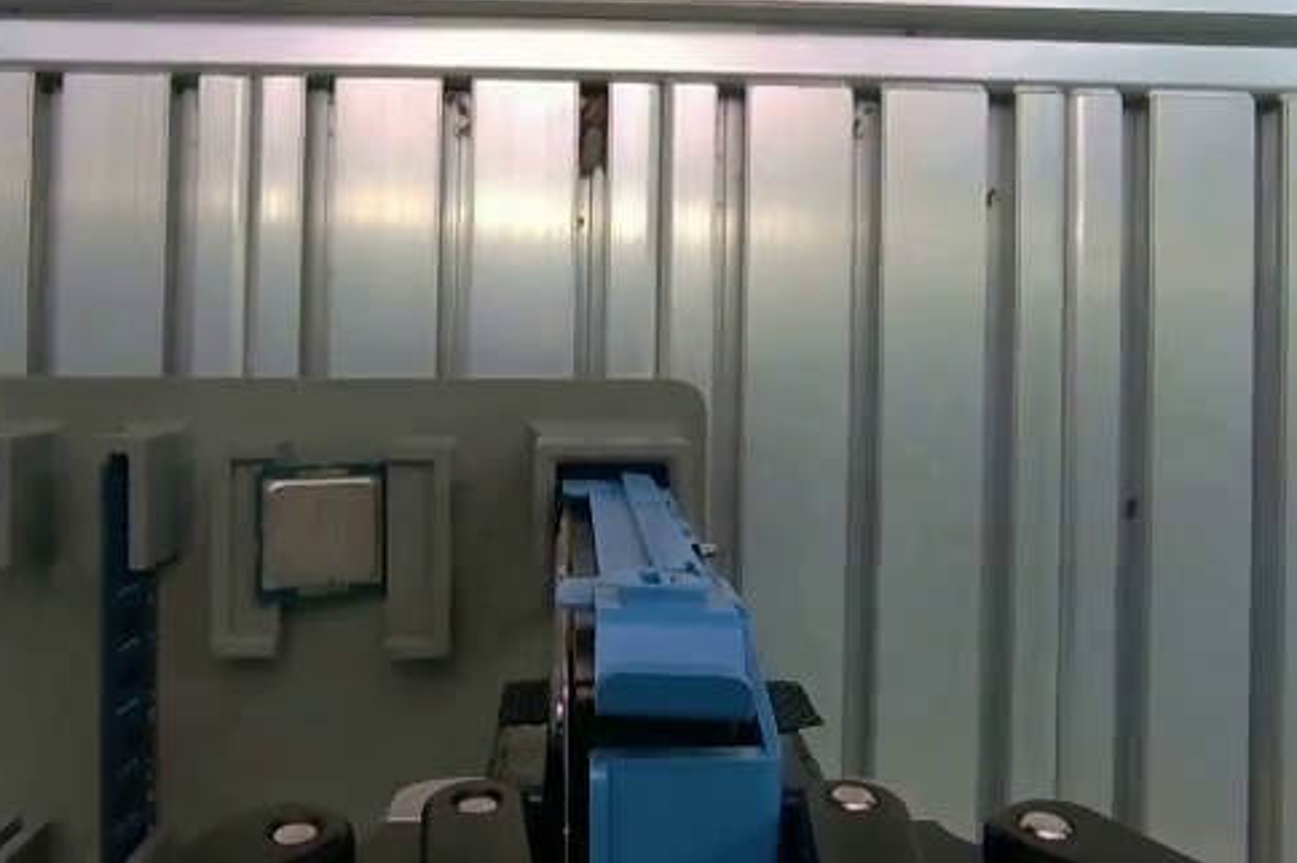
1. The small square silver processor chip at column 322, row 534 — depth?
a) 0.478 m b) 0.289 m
b)
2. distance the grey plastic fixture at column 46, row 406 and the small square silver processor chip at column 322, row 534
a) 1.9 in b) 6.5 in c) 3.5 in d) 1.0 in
c)
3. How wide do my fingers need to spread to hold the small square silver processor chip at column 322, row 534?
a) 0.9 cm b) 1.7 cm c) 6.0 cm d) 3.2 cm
d)
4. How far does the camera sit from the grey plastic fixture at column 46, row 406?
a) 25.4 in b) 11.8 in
b)
